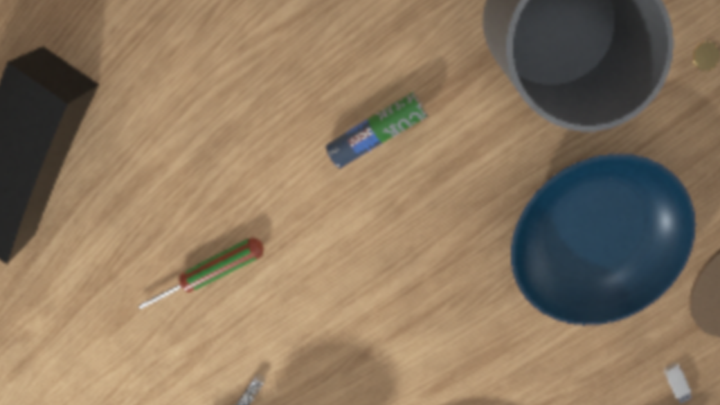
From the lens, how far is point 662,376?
457 mm

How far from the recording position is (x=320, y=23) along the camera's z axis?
13.83 inches

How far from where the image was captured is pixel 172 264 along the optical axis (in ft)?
1.420

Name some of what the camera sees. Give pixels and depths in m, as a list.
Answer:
- coin [705,57]: 0.337 m
- battery [376,129]: 0.360 m
- screwdriver [214,266]: 0.412 m
- block [23,151]: 0.349 m
- bowl [604,239]: 0.398 m
- mug [574,34]: 0.339 m

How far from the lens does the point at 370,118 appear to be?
36.5 cm

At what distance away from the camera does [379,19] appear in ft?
1.141

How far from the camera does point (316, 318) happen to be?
1.464 feet

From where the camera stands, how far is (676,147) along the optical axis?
1.208 feet
